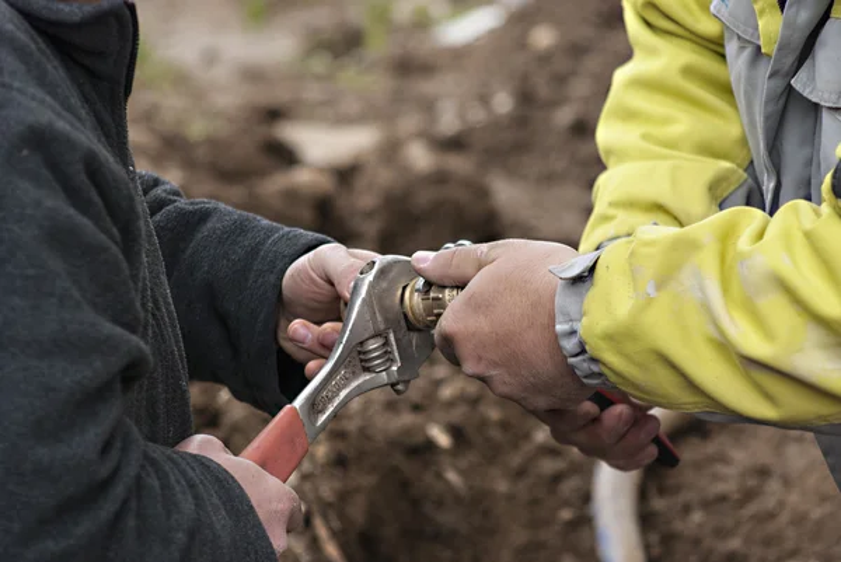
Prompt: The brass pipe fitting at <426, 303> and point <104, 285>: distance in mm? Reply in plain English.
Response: Best guess: 307 mm.

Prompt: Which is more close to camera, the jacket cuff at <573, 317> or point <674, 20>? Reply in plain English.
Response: Should be the jacket cuff at <573, 317>.

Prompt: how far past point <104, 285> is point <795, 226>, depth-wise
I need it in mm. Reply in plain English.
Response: It's 139 mm farther away.

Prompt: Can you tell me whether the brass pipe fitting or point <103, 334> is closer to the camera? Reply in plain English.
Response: The nearer one is point <103, 334>.

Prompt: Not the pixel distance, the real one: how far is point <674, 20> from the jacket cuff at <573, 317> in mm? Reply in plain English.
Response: Somewhere around 311 mm.

